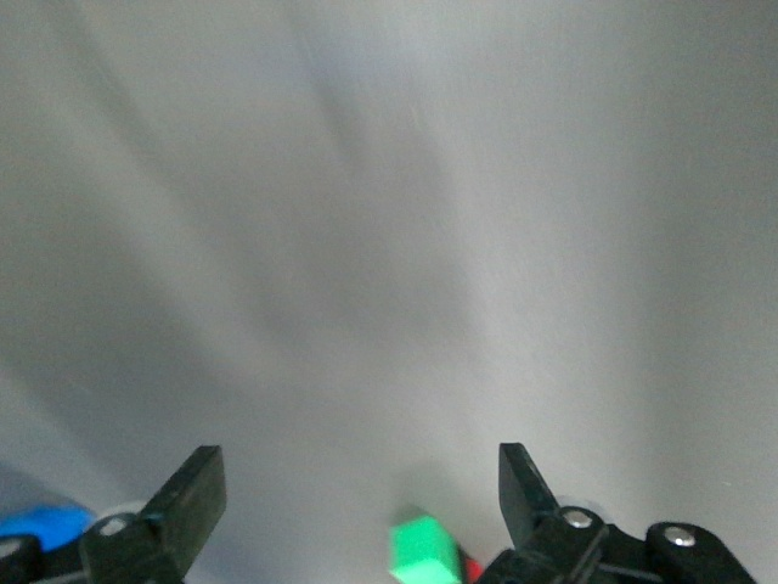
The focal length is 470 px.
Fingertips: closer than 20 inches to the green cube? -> yes
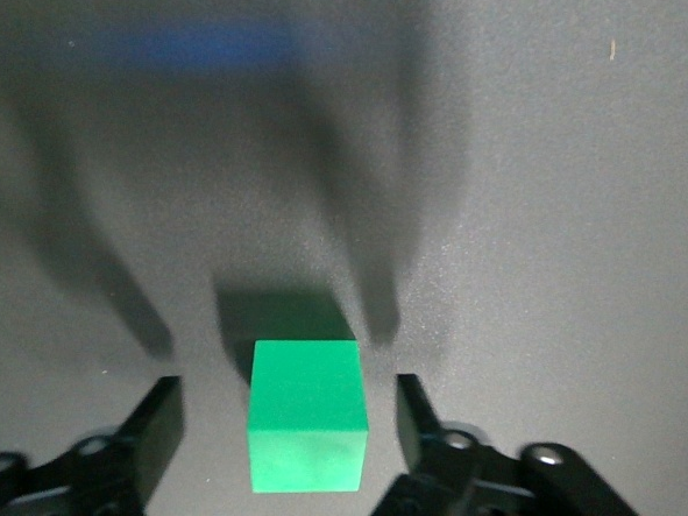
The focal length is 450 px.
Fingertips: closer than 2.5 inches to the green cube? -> yes
